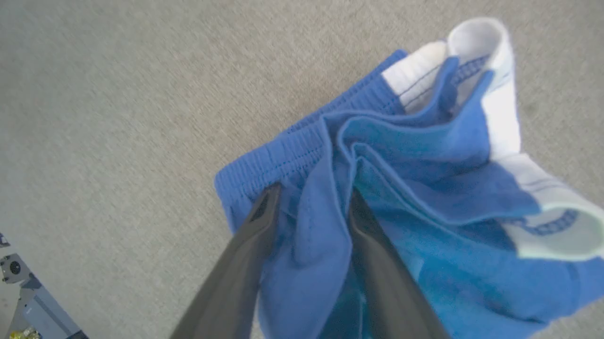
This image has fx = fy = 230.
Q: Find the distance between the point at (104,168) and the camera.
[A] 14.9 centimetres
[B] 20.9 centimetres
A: A
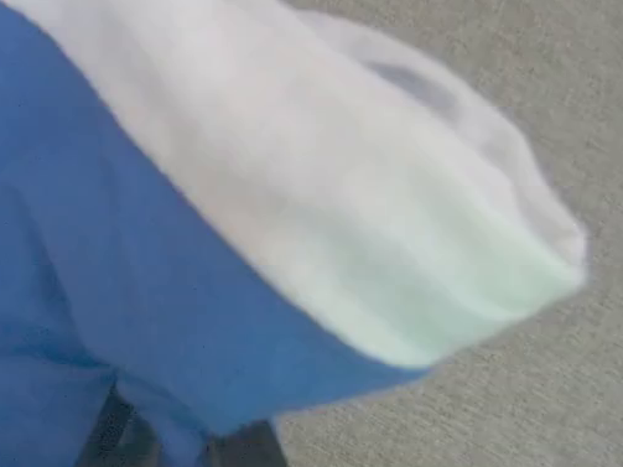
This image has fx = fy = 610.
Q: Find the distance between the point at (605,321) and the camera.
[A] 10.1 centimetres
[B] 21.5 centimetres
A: B
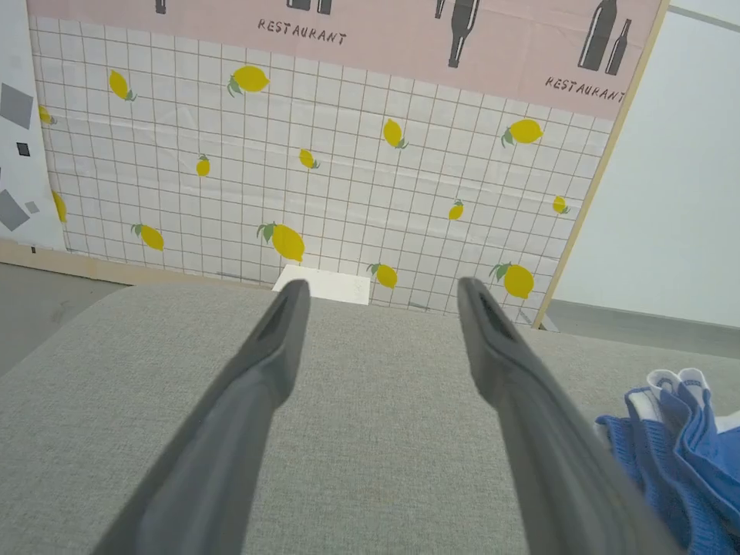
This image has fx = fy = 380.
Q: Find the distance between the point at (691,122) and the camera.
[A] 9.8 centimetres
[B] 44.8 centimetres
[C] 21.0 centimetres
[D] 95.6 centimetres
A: D
